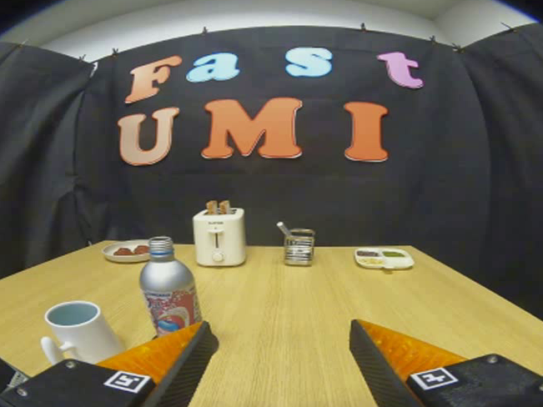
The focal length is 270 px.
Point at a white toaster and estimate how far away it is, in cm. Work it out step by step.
Pixel: (219, 236)
Edges: (194, 239), (244, 236)
Size in the image = √((244 − 194)² + (239 − 236)²) = 50 px
Real size ≈ 14.3 cm
Depth = focal length × real size ÷ size in the image = 270 × 14.3 ÷ 50 = 77.2 cm
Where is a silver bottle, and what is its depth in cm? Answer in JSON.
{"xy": [168, 288], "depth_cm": 28.5}
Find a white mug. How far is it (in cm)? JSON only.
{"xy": [79, 332], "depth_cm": 21.7}
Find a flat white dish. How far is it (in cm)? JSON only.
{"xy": [384, 258], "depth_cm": 73.0}
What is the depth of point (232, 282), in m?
0.630
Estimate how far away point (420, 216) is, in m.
0.877
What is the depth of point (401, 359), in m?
0.095
